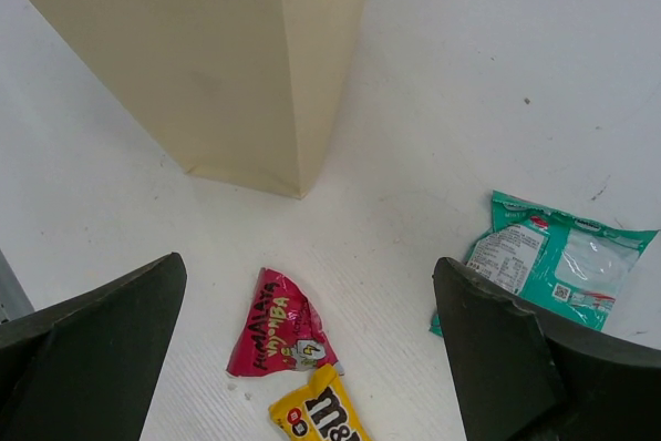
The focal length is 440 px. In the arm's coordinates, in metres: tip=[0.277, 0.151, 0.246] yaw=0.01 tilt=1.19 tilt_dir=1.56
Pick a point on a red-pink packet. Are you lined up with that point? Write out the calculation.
Red-pink packet: at (283, 338)
Spot straight below the gripper: (306, 314)
Offset right in the picture ≈ -0.017 m
Offset up in the picture ≈ -0.018 m
Picture right, in the arm's axes = (cos(yaw), sin(yaw)) = (cos(0.01), sin(0.01)) = (1.000, 0.010)
Picture up, in the arm's axes = (-sin(yaw), cos(yaw)) = (-0.010, 1.000)
Move = offset right × picture right + offset up × picture up = -0.017 × (1.000, 0.010) + (-0.018) × (-0.010, 1.000) = (-0.017, -0.018) m
Goal = tip + move = (0.277, 0.151) + (-0.017, -0.018) = (0.260, 0.133) m
Length of the move = √((-0.017)² + (-0.018)²) = 0.025 m
Lined up (within 0.02 m)? 0.025 ≥ 0.02, so no
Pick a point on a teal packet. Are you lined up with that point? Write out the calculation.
Teal packet: at (564, 262)
Spot straight below the gripper: (306, 314)
Offset right in the picture ≈ 0.215 m
Offset up in the picture ≈ 0.045 m
Picture right, in the arm's axes = (cos(yaw), sin(yaw)) = (cos(0.01), sin(0.01)) = (1.000, 0.010)
Picture up, in the arm's axes = (-sin(yaw), cos(yaw)) = (-0.010, 1.000)
Move = offset right × picture right + offset up × picture up = 0.215 × (1.000, 0.010) + 0.045 × (-0.010, 1.000) = (0.215, 0.047) m
Goal = tip + move = (0.277, 0.151) + (0.215, 0.047) = (0.492, 0.198) m
Length of the move = √(0.215² + 0.047²) = 0.220 m
Lined up (within 0.02 m)? 0.220 ≥ 0.02, so no
